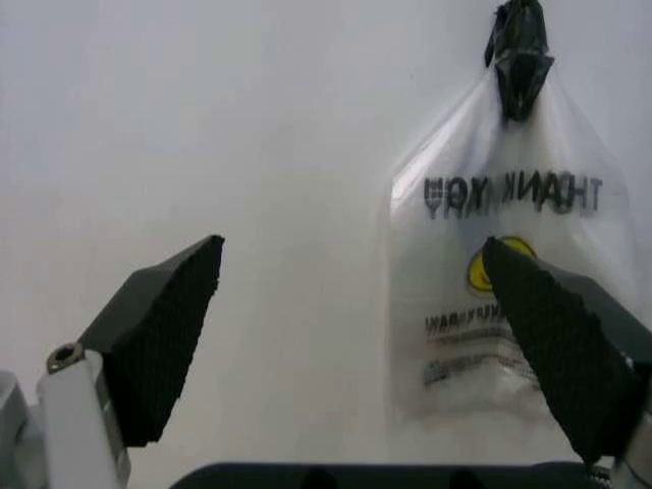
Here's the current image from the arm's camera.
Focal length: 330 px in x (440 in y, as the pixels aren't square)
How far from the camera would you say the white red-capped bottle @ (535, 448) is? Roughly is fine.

can't see any white red-capped bottle

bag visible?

yes

